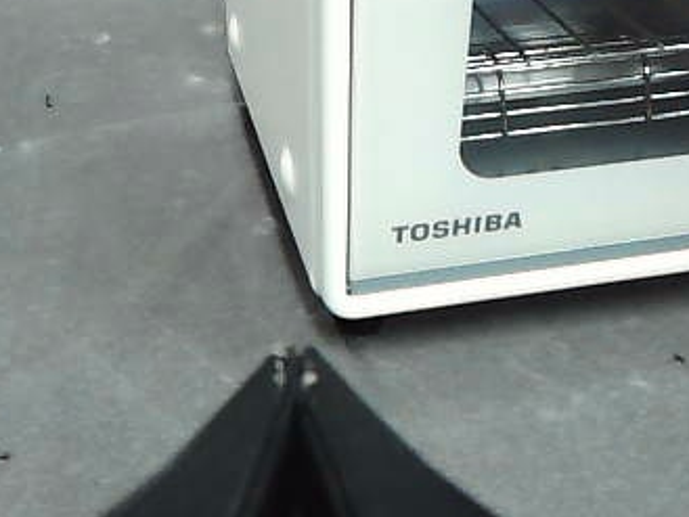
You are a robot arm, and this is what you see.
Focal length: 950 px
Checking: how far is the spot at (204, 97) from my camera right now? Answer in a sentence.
From where the picture was taken, the spot at (204, 97) is about 47.9 cm away.

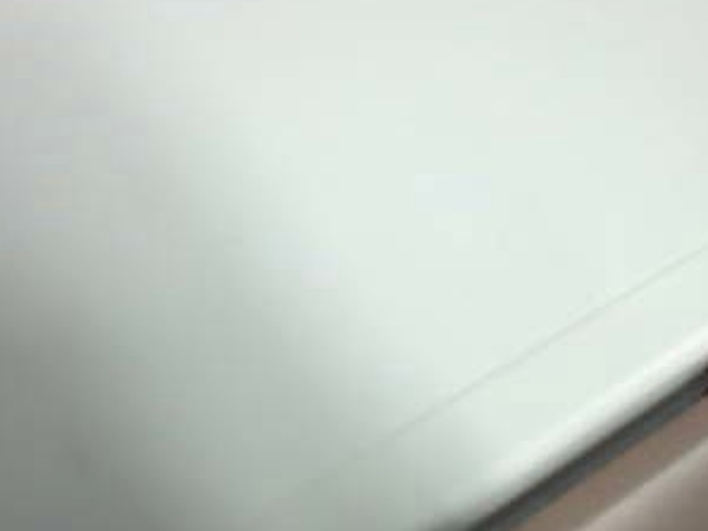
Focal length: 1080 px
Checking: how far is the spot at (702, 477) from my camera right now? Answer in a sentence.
From where the picture was taken, the spot at (702, 477) is about 14.8 cm away.

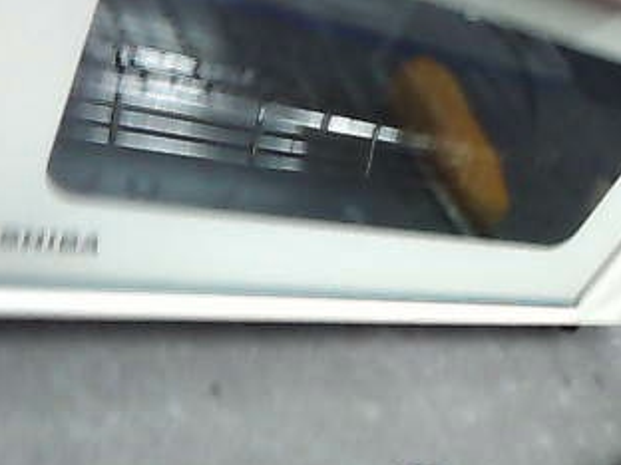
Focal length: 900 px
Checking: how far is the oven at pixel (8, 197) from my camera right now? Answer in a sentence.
From where the picture was taken, the oven at pixel (8, 197) is about 26.5 cm away.

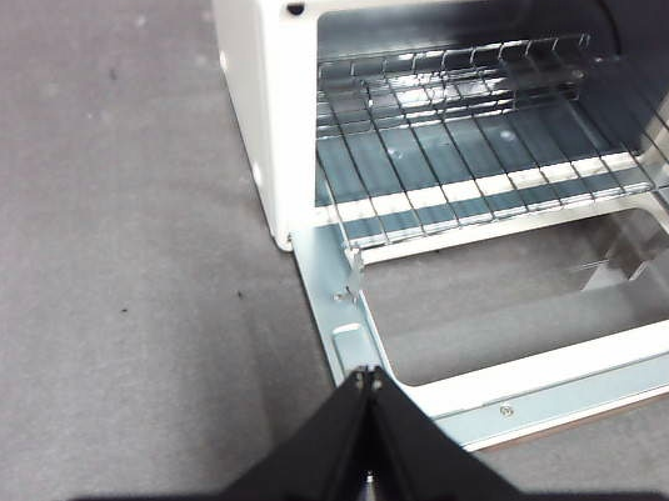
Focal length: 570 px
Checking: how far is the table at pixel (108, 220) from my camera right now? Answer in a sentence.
From where the picture was taken, the table at pixel (108, 220) is about 41.9 cm away.

